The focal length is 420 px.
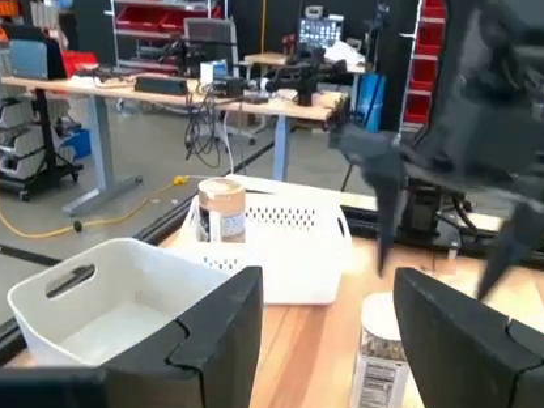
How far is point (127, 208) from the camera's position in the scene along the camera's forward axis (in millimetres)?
2792

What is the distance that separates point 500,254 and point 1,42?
2.866 metres

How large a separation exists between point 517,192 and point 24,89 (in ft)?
9.910

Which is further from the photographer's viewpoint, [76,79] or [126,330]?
[76,79]

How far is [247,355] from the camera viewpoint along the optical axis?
0.087 meters

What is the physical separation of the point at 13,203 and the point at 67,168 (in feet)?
1.451

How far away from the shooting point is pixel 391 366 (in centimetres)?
32.5

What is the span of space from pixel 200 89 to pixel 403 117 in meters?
2.875

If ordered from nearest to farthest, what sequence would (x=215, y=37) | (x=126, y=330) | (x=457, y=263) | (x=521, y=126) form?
1. (x=521, y=126)
2. (x=126, y=330)
3. (x=457, y=263)
4. (x=215, y=37)

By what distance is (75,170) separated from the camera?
123.80 inches

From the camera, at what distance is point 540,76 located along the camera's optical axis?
23.3cm

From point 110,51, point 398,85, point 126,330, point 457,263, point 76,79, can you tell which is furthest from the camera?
point 110,51

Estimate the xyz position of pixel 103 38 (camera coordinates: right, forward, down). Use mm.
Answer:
(-1977, 5130, -1952)

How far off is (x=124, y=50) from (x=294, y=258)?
5343 mm

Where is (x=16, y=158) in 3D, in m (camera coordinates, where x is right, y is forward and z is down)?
(-1.599, 2.725, -0.281)

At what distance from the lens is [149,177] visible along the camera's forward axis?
130.23 inches

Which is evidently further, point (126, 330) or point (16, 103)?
point (16, 103)

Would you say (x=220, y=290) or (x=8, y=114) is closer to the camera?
(x=220, y=290)

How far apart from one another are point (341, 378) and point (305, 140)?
390.1 centimetres

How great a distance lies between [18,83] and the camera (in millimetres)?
2368

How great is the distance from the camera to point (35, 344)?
1.201ft

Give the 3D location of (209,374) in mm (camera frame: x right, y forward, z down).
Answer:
(-9, 63, 26)

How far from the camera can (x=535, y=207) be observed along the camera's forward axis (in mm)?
276
